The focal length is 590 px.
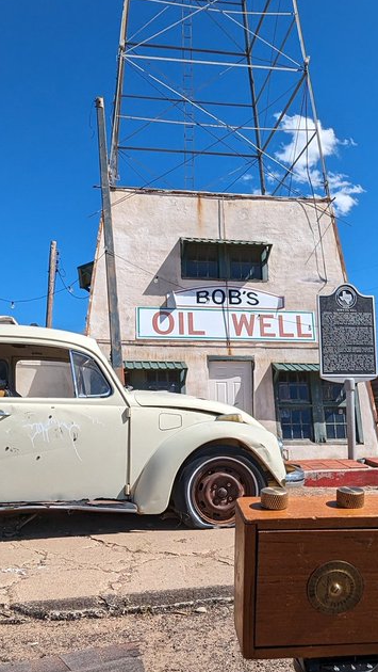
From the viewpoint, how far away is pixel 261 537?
80 cm

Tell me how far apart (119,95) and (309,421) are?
8.78m

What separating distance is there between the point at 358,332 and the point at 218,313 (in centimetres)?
359

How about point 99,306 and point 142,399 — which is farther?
point 99,306

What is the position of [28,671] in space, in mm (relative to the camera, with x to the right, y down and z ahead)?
(-690, 1442, 2466)

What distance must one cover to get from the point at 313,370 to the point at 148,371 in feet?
12.0

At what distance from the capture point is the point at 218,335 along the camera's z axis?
1340 cm

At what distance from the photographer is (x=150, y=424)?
5298 mm

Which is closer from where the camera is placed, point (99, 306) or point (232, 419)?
point (232, 419)

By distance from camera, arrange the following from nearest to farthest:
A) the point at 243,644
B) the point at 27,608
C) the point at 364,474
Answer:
1. the point at 243,644
2. the point at 27,608
3. the point at 364,474

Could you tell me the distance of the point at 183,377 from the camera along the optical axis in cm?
1288

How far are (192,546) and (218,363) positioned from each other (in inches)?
343

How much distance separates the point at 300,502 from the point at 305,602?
0.19 metres

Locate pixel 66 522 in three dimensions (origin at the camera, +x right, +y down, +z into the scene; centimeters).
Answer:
(-119, 182, 571)

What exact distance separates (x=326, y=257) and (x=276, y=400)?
390 cm

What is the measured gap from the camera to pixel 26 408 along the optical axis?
200 inches

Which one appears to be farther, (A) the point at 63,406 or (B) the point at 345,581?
(A) the point at 63,406

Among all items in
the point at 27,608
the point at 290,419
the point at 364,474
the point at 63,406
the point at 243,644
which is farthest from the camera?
the point at 290,419

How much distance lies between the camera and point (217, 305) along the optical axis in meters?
13.6

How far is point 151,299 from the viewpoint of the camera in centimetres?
1342

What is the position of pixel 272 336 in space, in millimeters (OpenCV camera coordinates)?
(1914, 54, 13549)

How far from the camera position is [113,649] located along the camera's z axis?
8.77 ft

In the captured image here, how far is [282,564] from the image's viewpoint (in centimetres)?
80
